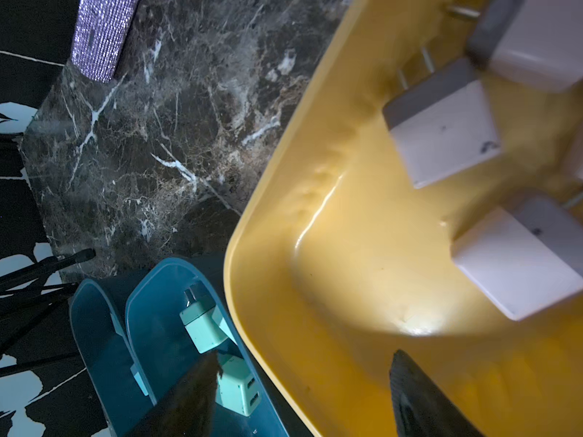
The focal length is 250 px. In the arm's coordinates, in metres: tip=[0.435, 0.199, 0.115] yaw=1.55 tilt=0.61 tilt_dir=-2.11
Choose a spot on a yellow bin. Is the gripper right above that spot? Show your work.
Yellow bin: pixel (350, 246)
Going straight down, the gripper lands at: (371, 276)
Offset right in the picture ≈ -0.015 m
Offset up in the picture ≈ 0.019 m
Picture right, in the arm's axes = (cos(yaw), sin(yaw)) = (cos(1.55), sin(1.55)) = (0.021, 1.000)
Picture up, in the arm's axes = (-sin(yaw), cos(yaw)) = (-1.000, 0.021)
Move = offset right × picture right + offset up × picture up = -0.015 × (0.021, 1.000) + 0.019 × (-1.000, 0.021) = (-0.019, -0.015) m
New position = tip + move = (0.435, 0.199) + (-0.019, -0.015) = (0.416, 0.184) m
Distance to move = √((-0.019)² + (-0.015)²) = 0.024 m
Lined up (within 0.02 m)? 0.024 ≥ 0.02, so no
